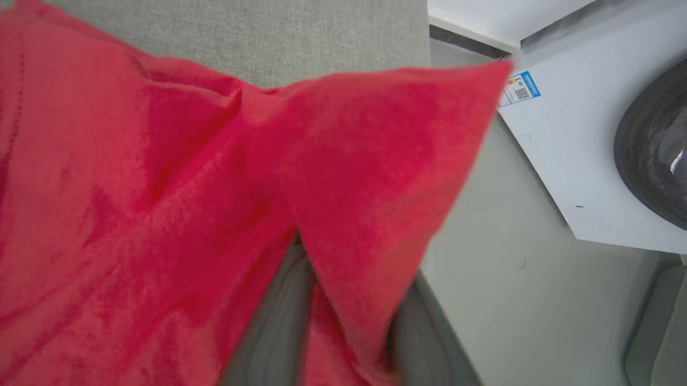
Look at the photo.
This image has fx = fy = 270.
The distance from the surface at 273,21 to the surface at 421,47 is 12.5 cm.
The range from the camera to the surface at 245,32 is 14.6 cm.
Looking through the camera, the surface at 104,31 is about 11.7 cm away.
Comparing the surface at 421,47 and the surface at 249,68, the smaller distance from the camera belongs to the surface at 249,68.
